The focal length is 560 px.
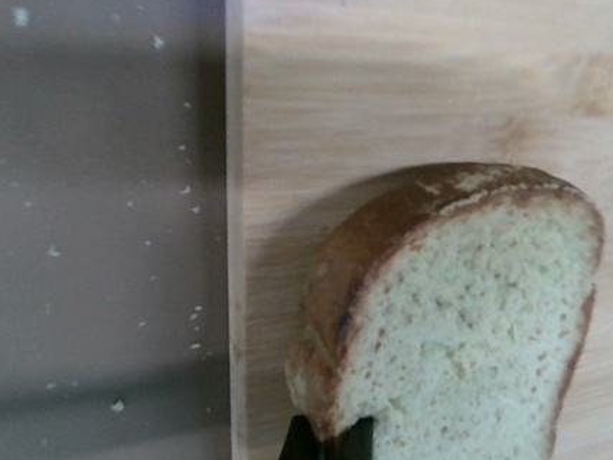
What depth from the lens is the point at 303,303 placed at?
0.493ft

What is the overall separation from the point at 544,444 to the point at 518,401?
2.9 cm

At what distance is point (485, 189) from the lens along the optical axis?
13.5cm

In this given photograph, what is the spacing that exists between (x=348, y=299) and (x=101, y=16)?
0.279 feet

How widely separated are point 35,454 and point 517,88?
0.180 metres

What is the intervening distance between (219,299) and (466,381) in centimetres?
7.7

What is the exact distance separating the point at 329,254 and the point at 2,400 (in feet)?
0.333

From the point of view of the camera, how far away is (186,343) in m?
0.173

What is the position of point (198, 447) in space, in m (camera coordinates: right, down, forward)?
(-0.036, 0.074, 0.191)

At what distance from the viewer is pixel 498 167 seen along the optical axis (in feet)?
0.492

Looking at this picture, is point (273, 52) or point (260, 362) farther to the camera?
point (260, 362)

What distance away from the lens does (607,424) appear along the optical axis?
0.816ft

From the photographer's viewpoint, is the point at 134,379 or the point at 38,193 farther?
the point at 134,379

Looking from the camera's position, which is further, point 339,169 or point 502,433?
point 502,433

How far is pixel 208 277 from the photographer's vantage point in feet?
0.548

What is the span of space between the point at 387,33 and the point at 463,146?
41 mm

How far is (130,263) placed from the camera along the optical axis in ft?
0.519

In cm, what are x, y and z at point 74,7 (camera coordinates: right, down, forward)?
(-5.1, -4.9, 13.1)

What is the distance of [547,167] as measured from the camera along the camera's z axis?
0.568 ft

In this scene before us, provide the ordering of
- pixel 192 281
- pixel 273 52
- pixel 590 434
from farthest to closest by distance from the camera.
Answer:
pixel 590 434
pixel 192 281
pixel 273 52

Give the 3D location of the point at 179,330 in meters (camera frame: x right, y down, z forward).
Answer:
(-0.038, 0.030, 0.171)

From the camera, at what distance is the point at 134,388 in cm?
17.4

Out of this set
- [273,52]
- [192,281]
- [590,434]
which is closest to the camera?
[273,52]
